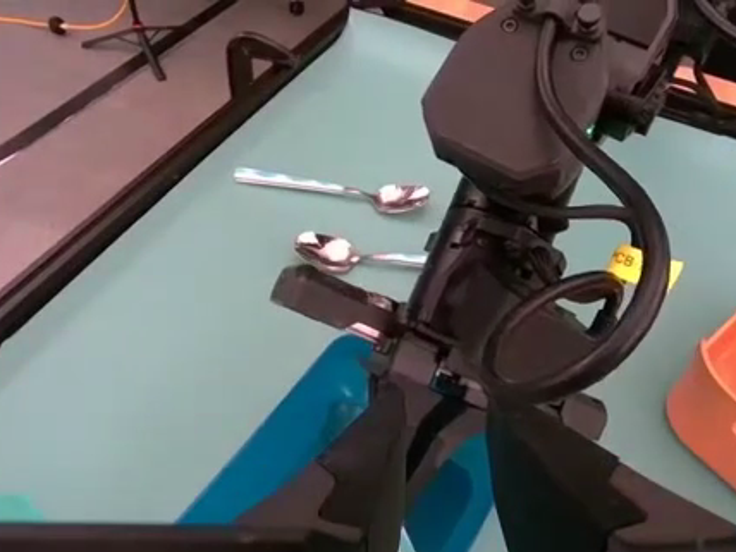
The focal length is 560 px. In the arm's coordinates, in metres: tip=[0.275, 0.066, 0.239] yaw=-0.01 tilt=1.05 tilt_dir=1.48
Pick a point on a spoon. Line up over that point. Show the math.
Spoon: at (399, 198)
Going straight down, the gripper lands: below the image
Gap right in the image: about 0.026 m
Gap up in the image: about 0.349 m
Image right, in the arm's axes = (cos(yaw), sin(yaw)) = (cos(-0.01), sin(-0.01)) = (1.000, -0.010)
Image up, in the arm's axes = (-sin(yaw), cos(yaw)) = (0.010, 1.000)
Move = gap right * image right + gap up * image up = 0.026 * (1.000, -0.010) + 0.349 * (0.010, 1.000) = (0.029, 0.349) m
Goal = tip + move = (0.275, 0.066) + (0.029, 0.349) = (0.304, 0.415) m
Length of the move = sqrt(0.029^2 + 0.349^2) = 0.350 m
Lined up to begin with (within 0.02 m)? 0.350 >= 0.02, so no
